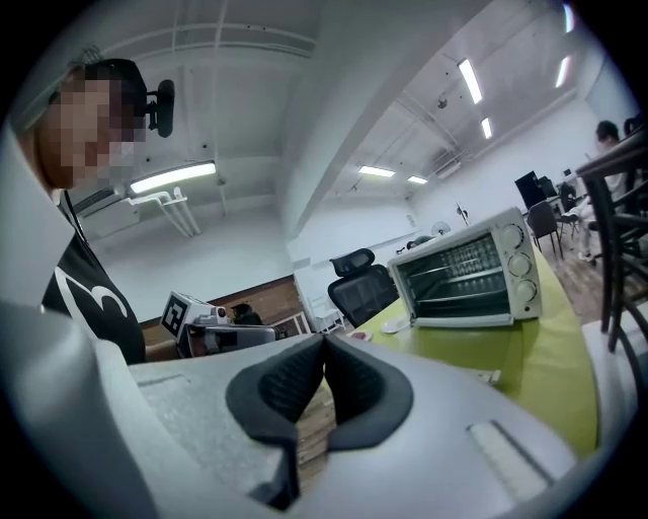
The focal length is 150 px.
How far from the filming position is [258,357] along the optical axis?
0.222 feet

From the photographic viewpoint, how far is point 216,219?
8.969 feet

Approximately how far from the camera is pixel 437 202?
15.085 ft

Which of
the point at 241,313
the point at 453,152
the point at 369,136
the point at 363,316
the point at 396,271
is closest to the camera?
the point at 396,271

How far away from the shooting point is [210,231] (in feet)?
8.637

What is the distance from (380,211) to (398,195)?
141.2cm

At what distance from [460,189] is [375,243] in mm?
3612

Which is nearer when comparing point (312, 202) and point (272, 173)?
point (312, 202)

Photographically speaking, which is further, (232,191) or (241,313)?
(232,191)

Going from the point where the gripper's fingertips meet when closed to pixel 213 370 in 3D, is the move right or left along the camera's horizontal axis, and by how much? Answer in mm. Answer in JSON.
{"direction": "left", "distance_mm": 43}

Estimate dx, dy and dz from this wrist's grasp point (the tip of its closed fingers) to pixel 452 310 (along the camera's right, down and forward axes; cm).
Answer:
(41.9, 12.4, 29.5)

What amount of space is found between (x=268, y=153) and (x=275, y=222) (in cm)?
144.9

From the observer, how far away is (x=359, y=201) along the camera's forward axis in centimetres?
431.9

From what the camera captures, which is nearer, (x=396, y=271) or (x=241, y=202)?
(x=396, y=271)

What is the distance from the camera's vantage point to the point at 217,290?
2.458 m

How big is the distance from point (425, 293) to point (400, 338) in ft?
0.669

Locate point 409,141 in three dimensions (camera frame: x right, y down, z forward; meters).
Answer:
(2.076, -2.883, 2.998)

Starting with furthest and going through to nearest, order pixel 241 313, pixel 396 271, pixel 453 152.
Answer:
pixel 453 152 → pixel 241 313 → pixel 396 271

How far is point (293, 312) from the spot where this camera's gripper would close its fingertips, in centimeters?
315.8

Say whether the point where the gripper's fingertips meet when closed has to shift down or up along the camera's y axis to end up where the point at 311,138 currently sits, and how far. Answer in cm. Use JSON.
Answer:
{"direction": "up", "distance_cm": 150.8}

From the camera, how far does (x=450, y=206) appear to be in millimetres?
4280

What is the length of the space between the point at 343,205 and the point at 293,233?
1.825m

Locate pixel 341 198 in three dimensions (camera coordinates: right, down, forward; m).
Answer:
(0.423, -1.625, 4.066)

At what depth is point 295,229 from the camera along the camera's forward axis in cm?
281.7

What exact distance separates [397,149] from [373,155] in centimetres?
75.5

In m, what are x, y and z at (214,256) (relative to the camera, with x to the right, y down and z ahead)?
(-2.176, 0.005, 2.568)

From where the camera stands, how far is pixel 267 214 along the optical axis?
3.236m
